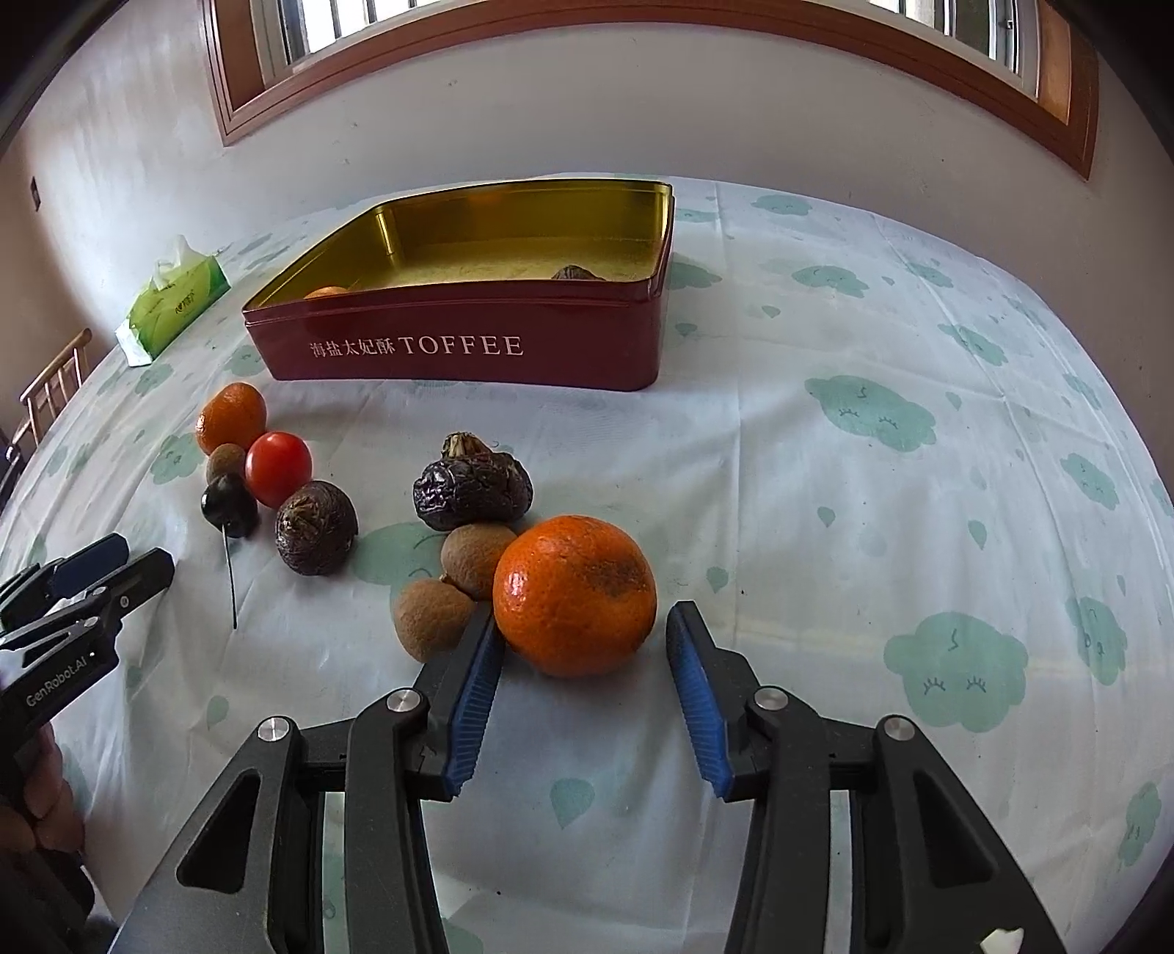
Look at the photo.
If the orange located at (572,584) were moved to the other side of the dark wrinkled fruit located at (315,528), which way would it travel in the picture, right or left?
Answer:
Left.
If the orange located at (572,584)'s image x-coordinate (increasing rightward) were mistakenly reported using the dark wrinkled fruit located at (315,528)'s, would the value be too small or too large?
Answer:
Too small.
